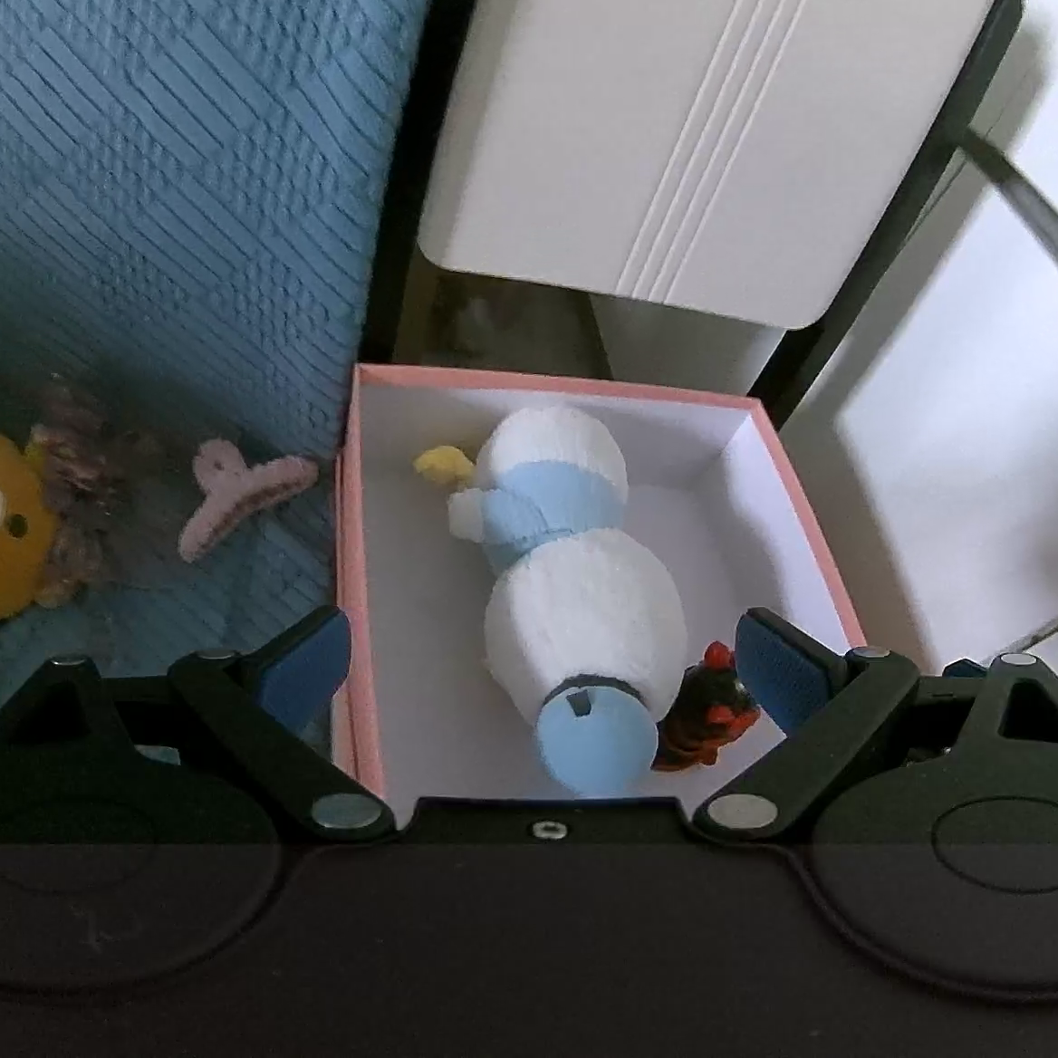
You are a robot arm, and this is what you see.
Q: After a pan to centre the pink box at [719, 504] that stops halfway, on which side of centre does the pink box at [719, 504] remain, left or right?
A: Right
Q: To slide the pink box at [719, 504] away from the centre of the photo, which side of it should you push on, right or left?
A: Left
